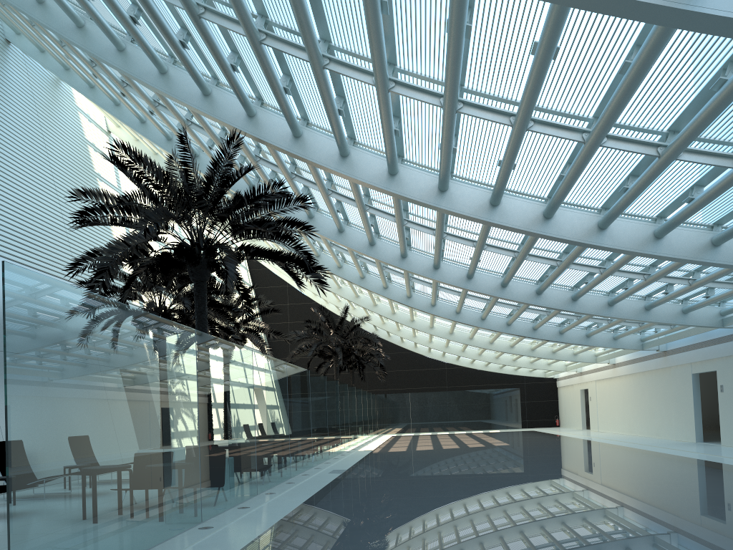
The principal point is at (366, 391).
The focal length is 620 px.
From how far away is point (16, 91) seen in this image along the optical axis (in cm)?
1846

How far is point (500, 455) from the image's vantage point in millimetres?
18926

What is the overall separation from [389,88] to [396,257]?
9040 millimetres

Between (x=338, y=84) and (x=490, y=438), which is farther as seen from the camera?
(x=490, y=438)

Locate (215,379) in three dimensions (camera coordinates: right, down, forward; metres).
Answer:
(-2.25, -0.17, 9.32)

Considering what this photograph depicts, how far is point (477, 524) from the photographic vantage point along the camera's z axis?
777cm

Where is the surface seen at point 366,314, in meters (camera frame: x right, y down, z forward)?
(-0.02, -4.42, 35.76)

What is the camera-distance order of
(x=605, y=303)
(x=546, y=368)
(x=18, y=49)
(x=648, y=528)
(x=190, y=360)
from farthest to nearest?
(x=546, y=368), (x=18, y=49), (x=605, y=303), (x=190, y=360), (x=648, y=528)

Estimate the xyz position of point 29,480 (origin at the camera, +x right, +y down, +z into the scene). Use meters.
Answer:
(-2.62, 0.69, 4.86)

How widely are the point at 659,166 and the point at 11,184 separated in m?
16.2

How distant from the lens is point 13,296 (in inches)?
188

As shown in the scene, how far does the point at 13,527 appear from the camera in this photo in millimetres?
4648

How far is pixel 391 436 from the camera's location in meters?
38.3

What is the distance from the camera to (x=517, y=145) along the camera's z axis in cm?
854

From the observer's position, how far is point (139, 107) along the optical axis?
1610 centimetres

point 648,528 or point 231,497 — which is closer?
point 648,528

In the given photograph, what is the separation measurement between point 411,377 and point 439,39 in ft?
114

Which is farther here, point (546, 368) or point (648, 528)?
point (546, 368)

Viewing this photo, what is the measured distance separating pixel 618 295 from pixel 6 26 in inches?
761

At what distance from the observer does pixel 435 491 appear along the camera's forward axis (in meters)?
11.1

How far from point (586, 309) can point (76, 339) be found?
1418 centimetres

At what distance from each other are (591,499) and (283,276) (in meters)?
35.6

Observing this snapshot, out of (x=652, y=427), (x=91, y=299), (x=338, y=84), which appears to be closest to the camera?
(x=91, y=299)
